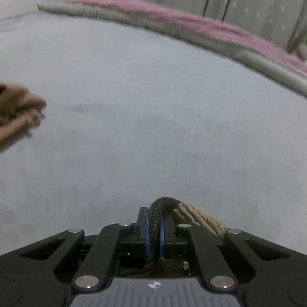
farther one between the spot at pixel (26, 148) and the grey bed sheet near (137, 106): the grey bed sheet near (137, 106)
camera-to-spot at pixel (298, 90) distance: 766 millimeters
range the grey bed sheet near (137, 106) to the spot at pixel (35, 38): 487 millimeters
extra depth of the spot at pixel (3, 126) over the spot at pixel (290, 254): 163 millimeters
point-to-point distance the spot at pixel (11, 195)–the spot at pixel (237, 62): 891 millimeters
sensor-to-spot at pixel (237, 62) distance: 828 millimeters
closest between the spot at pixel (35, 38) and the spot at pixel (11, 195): the spot at pixel (11, 195)
